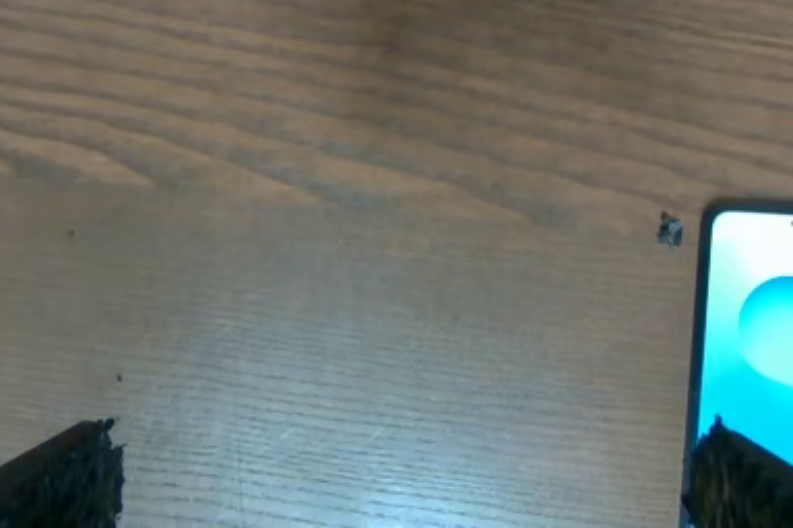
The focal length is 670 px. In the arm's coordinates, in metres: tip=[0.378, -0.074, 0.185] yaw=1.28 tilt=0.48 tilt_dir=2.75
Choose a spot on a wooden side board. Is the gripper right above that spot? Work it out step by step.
Wooden side board: pixel (389, 384)
Where the gripper would land: (382, 317)
Error right in the image ≈ 0.002 m
Error up in the image ≈ -0.029 m
Image right, in the arm's axes = (cos(yaw), sin(yaw)) = (cos(1.28), sin(1.28)) = (0.287, 0.958)
Image up, in the arm's axes = (-sin(yaw), cos(yaw)) = (-0.958, 0.287)
Move = error right × image right + error up × image up = 0.002 × (0.287, 0.958) + (-0.029) × (-0.958, 0.287) = (0.028, -0.006) m
New position = tip + move = (0.378, -0.074) + (0.028, -0.006) = (0.406, -0.080) m
Distance to move = √(0.028² + (-0.006)²) = 0.029 m
Lined up (within 0.02 m)? 0.029 ≥ 0.02, so no
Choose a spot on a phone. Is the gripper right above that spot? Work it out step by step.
Phone: pixel (787, 250)
Where the gripper would land: (382, 317)
Error right in the image ≈ 0.171 m
Error up in the image ≈ 0.030 m
Image right, in the arm's axes = (cos(yaw), sin(yaw)) = (cos(1.28), sin(1.28)) = (0.287, 0.958)
Image up, in the arm's axes = (-sin(yaw), cos(yaw)) = (-0.958, 0.287)
Move = error right × image right + error up × image up = 0.171 × (0.287, 0.958) + 0.030 × (-0.958, 0.287) = (0.020, 0.172) m
New position = tip + move = (0.378, -0.074) + (0.020, 0.172) = (0.398, 0.098) m
Distance to move = √(0.020² + 0.172²) = 0.173 m
Lined up (within 0.02 m)? 0.173 ≥ 0.02, so no
